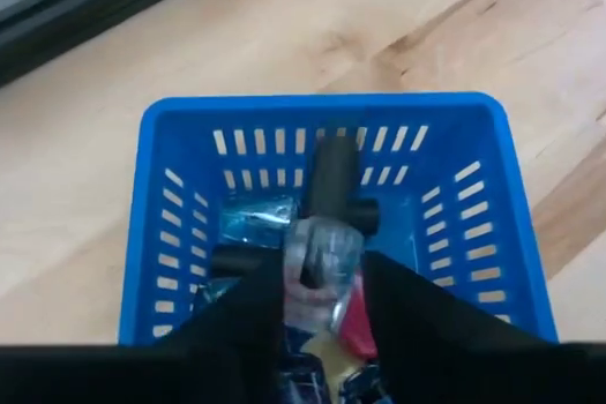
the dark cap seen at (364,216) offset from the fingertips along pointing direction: 0.02 meters.
